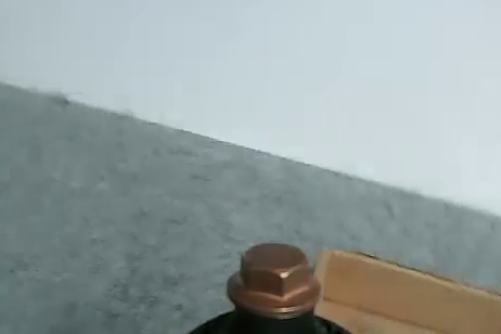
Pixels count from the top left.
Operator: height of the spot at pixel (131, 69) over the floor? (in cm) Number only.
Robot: 4.8
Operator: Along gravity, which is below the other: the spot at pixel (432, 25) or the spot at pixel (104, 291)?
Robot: spot at pixel (104, 291)
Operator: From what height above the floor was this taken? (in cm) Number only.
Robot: 22.0
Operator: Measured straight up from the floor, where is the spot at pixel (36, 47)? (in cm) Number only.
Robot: 4.6
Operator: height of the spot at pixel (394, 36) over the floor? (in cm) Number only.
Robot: 12.8
